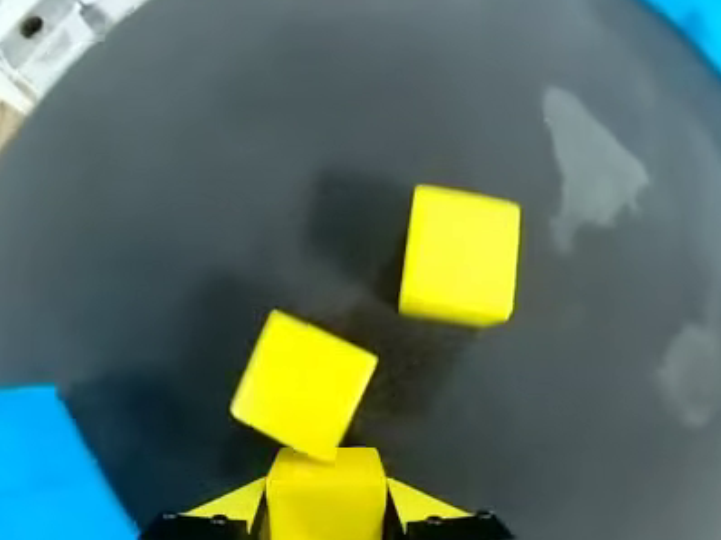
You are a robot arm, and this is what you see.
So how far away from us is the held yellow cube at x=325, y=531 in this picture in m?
about 0.082 meters

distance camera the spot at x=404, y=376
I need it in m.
about 0.122 meters

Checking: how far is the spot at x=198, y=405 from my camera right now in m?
about 0.122 meters

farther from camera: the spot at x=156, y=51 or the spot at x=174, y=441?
the spot at x=156, y=51

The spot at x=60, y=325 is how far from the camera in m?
about 0.131 meters

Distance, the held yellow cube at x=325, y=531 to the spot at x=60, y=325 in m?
about 0.144 meters

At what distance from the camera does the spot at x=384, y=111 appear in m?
about 0.142 meters

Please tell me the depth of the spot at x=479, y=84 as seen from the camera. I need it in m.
about 0.143 meters

